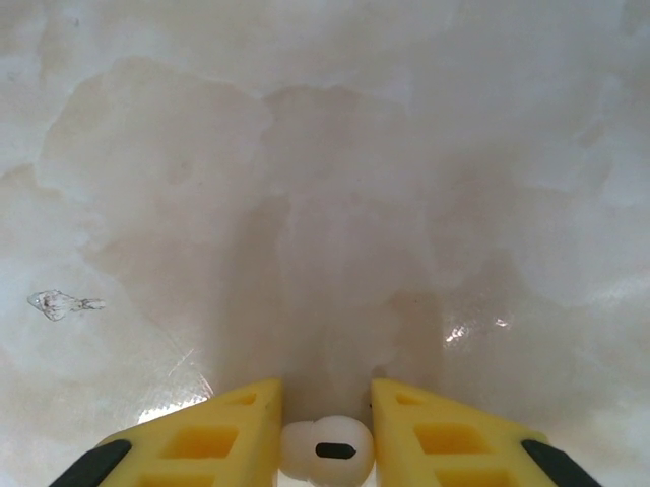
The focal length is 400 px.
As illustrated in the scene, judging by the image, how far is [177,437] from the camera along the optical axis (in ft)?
0.226

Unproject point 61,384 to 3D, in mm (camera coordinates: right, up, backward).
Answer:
(-62, -32, -93)

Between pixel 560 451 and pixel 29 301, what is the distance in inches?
4.25

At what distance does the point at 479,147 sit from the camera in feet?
0.270

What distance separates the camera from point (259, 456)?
68 millimetres

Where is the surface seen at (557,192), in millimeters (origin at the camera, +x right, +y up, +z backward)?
(49, 12, -84)

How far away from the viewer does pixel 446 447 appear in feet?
0.237

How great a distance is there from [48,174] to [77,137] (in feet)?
0.034

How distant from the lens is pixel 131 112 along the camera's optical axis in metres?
0.081

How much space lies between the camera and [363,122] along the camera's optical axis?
81 mm

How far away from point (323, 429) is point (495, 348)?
0.141ft

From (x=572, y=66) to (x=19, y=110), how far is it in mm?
112

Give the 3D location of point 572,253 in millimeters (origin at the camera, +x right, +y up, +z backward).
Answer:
(54, -1, -87)

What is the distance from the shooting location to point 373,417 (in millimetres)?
90

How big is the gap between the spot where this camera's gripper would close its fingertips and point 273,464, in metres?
0.018

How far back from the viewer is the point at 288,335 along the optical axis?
0.296 ft

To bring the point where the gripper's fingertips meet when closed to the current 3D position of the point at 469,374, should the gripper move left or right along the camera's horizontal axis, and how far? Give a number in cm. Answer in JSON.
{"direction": "right", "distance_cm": 3.3}

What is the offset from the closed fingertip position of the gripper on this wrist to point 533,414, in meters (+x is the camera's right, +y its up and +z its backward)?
(0.049, -0.004, -0.001)

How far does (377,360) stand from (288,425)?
2.6cm

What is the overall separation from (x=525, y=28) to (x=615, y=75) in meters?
0.021

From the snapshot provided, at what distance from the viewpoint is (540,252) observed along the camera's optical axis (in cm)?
8.6
